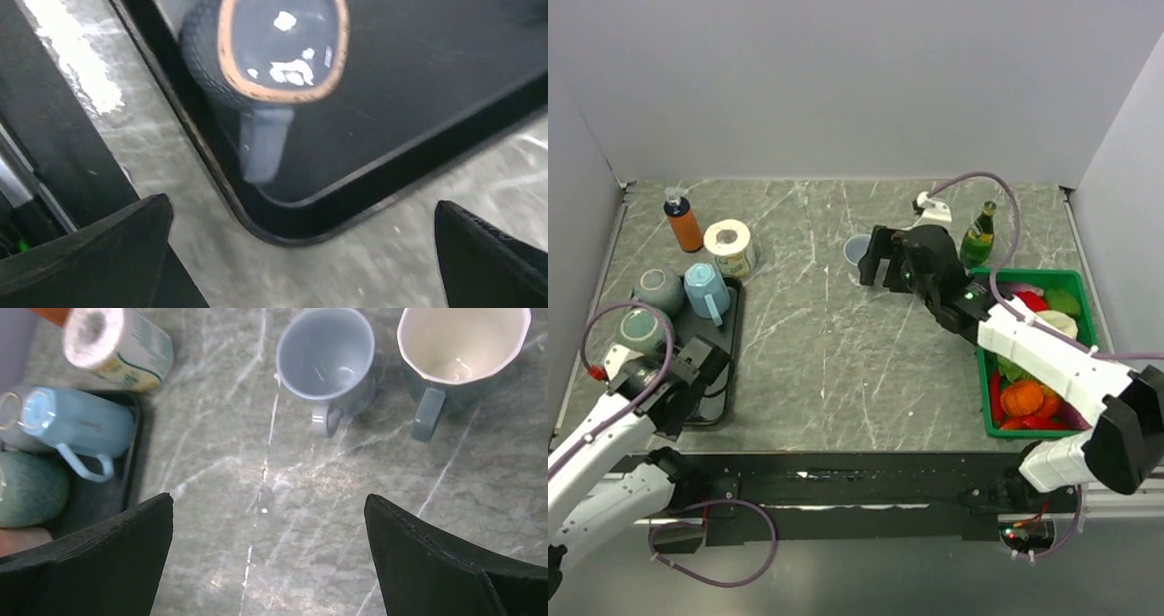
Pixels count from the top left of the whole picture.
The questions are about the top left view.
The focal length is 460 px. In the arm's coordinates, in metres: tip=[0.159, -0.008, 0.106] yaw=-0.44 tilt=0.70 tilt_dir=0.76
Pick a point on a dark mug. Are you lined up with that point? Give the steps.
Dark mug: at (282, 27)
Where the gripper would land if lowered vertically: (272, 171)
Offset right in the image: about -0.002 m
Offset up in the image: about 0.056 m
Image right, in the arm's axes = (cos(yaw), sin(yaw)) = (cos(-0.44), sin(-0.44)) = (0.905, -0.426)
Image up, in the arm's axes = (-sin(yaw), cos(yaw)) = (0.426, 0.905)
Move = offset right * image right + offset up * image up = -0.002 * (0.905, -0.426) + 0.056 * (0.426, 0.905) = (0.022, 0.052) m
Goal = tip + move = (0.159, -0.008) + (0.022, 0.052) = (0.181, 0.044) m
Distance to move = sqrt(0.022^2 + 0.052^2) = 0.056 m
Lined up (within 0.02 m)? 0.056 >= 0.02, so no
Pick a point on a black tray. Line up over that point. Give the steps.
Black tray: at (438, 139)
Where the gripper would land if lowered vertically: (272, 171)
Offset right in the image: about 0.106 m
Offset up in the image: about -0.001 m
Image right, in the arm's axes = (cos(yaw), sin(yaw)) = (cos(-0.44), sin(-0.44)) = (0.905, -0.426)
Image up, in the arm's axes = (-sin(yaw), cos(yaw)) = (0.426, 0.905)
Move = offset right * image right + offset up * image up = 0.106 * (0.905, -0.426) + (-0.001) * (0.426, 0.905) = (0.096, -0.046) m
Goal = tip + move = (0.159, -0.008) + (0.096, -0.046) = (0.255, -0.054) m
Distance to move = sqrt(0.096^2 + (-0.046)^2) = 0.106 m
Already lined up (within 0.02 m)? 0.106 >= 0.02, so no
